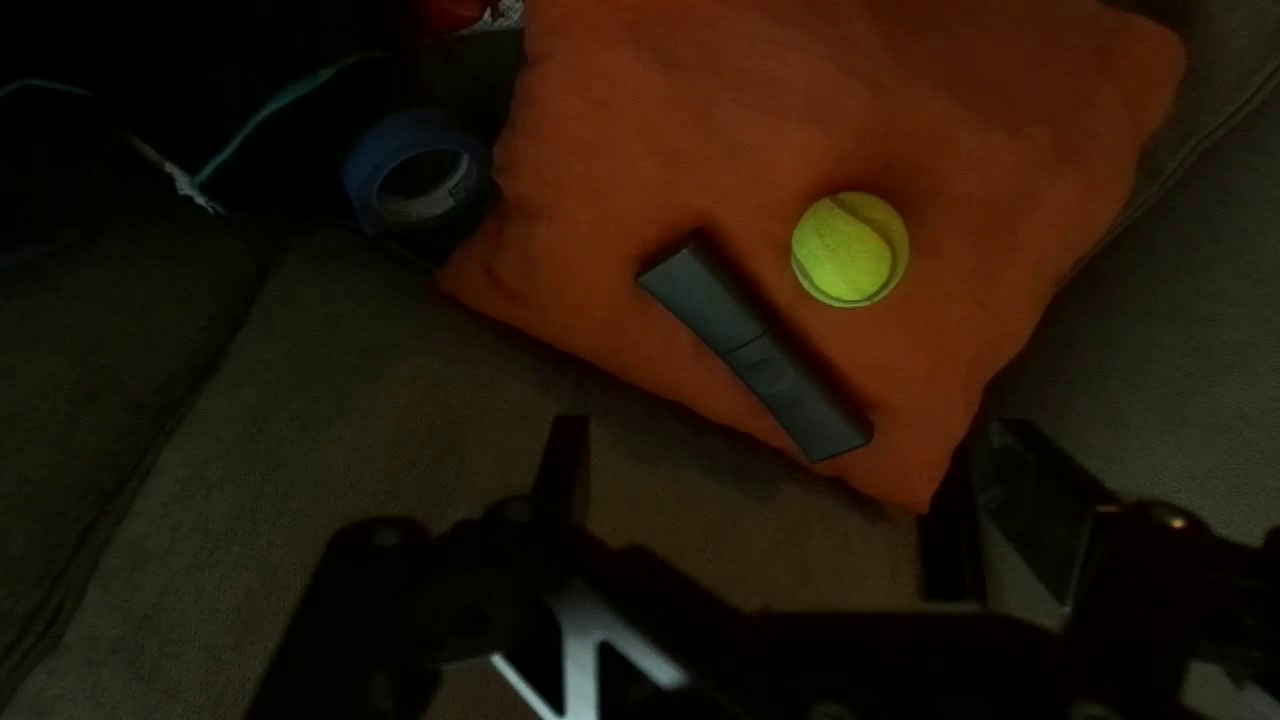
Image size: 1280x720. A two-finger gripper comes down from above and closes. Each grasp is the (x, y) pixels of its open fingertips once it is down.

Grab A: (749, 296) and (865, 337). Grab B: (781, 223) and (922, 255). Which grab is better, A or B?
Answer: B

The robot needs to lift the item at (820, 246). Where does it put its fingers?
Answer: [[773, 261], [926, 224]]

